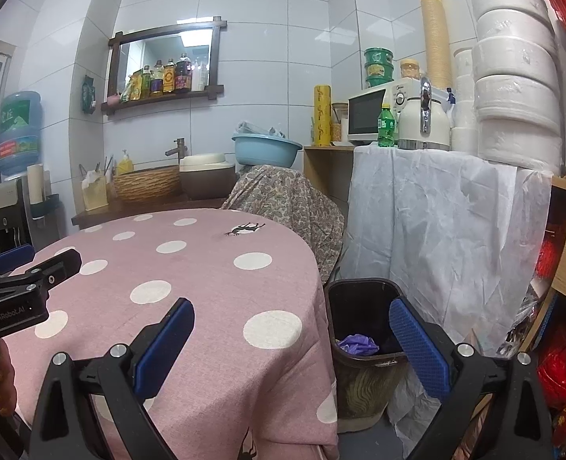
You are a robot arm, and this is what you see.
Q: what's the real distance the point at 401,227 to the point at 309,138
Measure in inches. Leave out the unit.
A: 40.4
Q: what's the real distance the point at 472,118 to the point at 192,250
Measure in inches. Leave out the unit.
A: 31.1
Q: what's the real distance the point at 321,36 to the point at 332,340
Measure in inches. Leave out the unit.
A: 67.7
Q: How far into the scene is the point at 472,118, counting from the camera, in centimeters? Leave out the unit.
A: 46.8
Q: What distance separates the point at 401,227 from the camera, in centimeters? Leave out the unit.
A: 62.2
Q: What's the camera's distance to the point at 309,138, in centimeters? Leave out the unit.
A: 145.9
